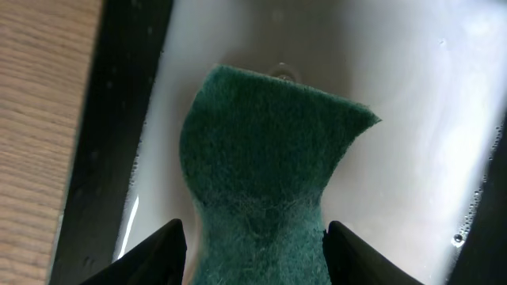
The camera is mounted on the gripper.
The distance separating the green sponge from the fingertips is 3.8 cm.
